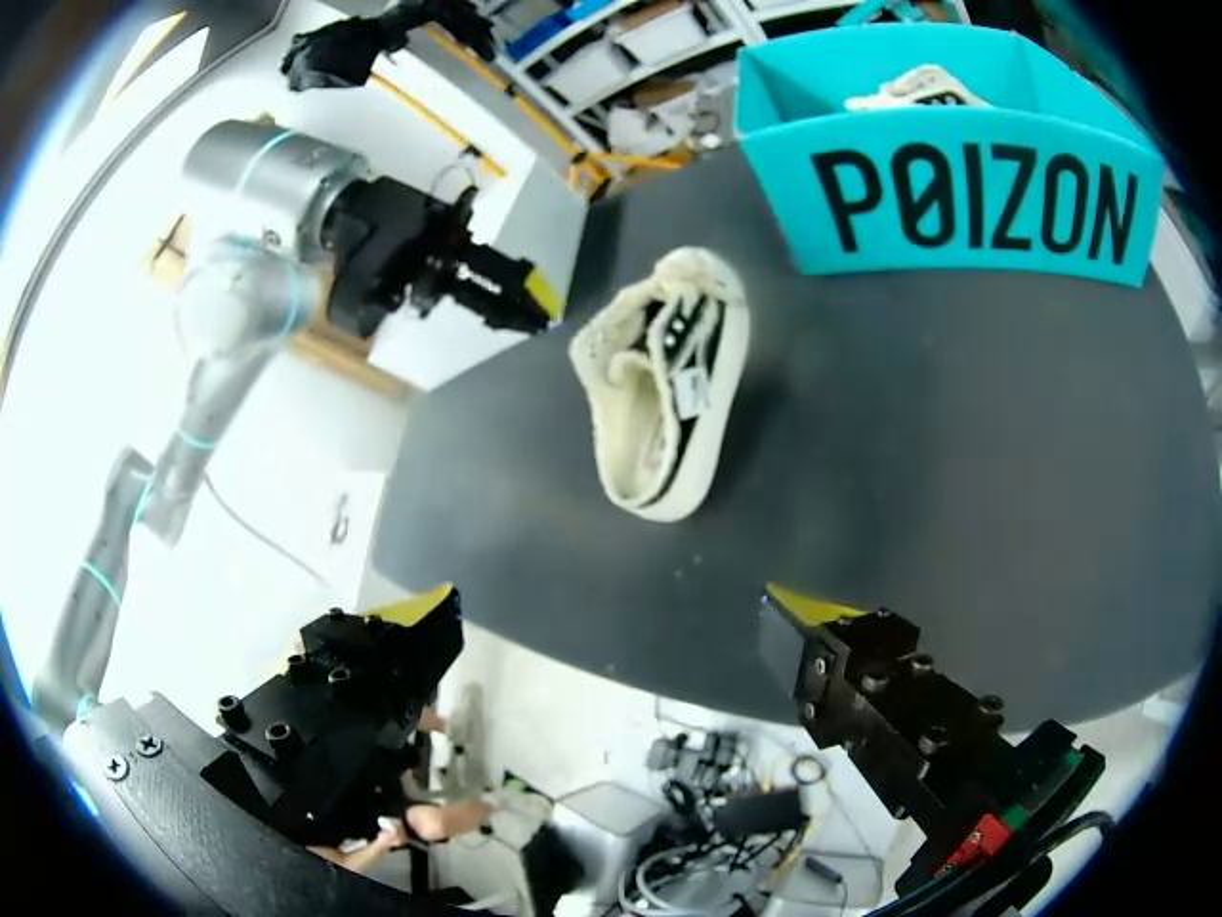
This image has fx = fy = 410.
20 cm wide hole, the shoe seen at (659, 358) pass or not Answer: yes
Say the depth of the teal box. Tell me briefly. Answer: Depth: 21.2 cm.
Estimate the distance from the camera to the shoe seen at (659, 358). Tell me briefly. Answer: Around 27.4 cm.
